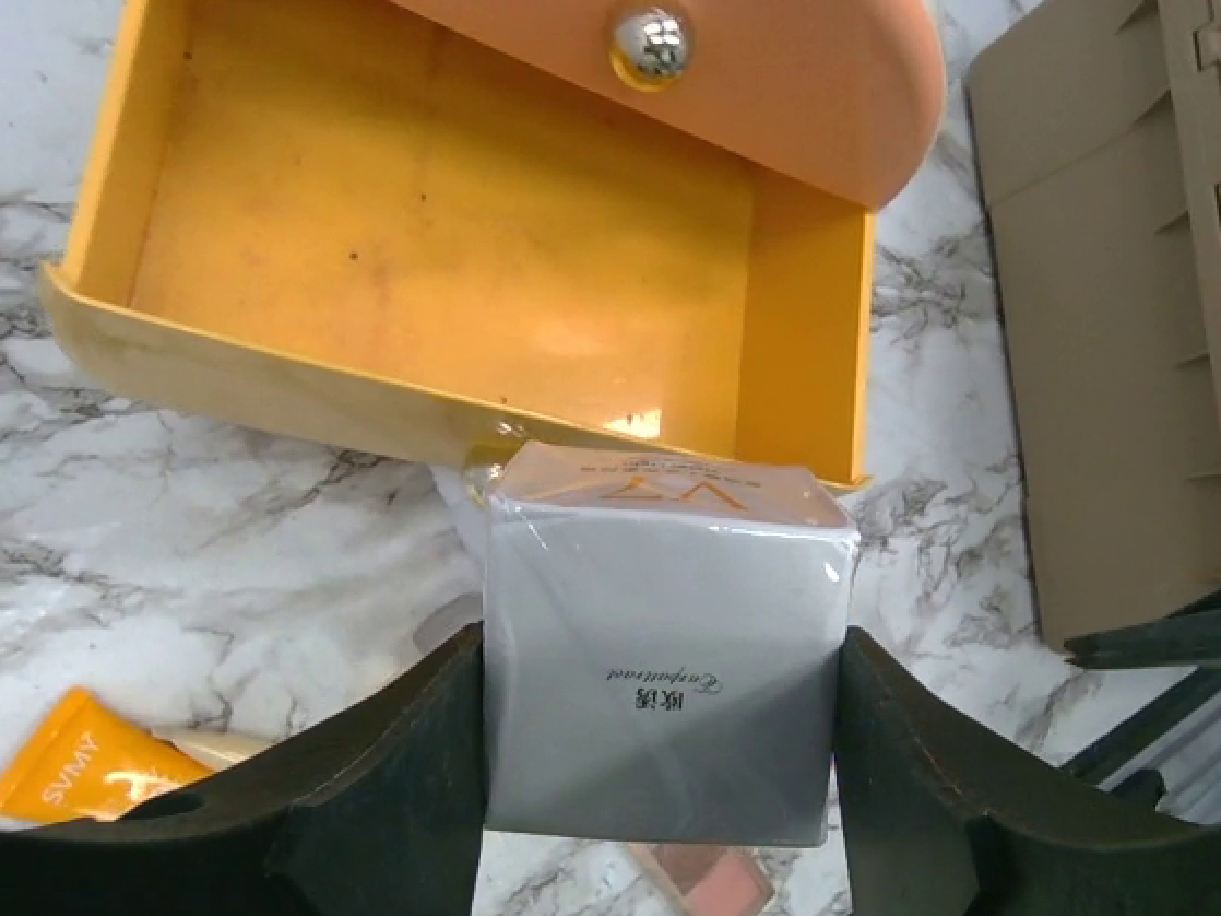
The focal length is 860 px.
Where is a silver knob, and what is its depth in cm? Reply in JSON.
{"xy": [647, 38], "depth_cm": 20.5}
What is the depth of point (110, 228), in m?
0.197
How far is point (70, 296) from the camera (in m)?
0.173
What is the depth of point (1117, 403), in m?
0.506
